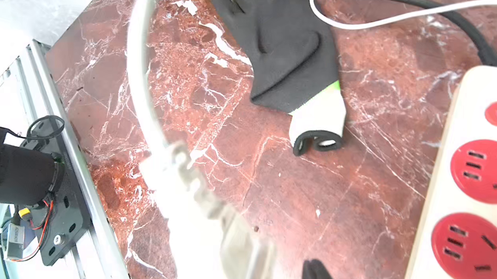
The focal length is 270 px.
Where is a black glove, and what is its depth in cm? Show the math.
Location: (286, 41)
Opposite edges: (254, 71), (333, 40)
Size in pixels = sqrt((333 - 254)**2 + (71 - 40)**2) = 85 px
Physical size ~ 8.2 cm
Distance from the camera = focal length * physical size / size in pixels = 270 * 8.2 / 85 = 26.0 cm
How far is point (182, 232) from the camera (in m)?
0.064
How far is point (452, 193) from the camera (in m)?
0.166
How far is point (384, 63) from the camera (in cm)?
23.9
